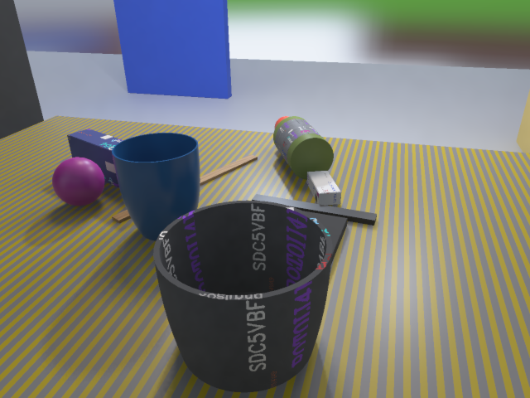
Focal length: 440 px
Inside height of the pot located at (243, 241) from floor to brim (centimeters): 7.3
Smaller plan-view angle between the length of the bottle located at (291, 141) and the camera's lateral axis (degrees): 78
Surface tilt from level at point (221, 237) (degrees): 86
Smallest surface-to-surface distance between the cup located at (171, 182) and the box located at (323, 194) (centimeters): 12.3
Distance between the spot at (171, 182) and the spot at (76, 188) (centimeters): 13.0
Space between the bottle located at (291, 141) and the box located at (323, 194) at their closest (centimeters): 0.8
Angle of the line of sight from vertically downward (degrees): 63
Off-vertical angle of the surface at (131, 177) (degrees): 1
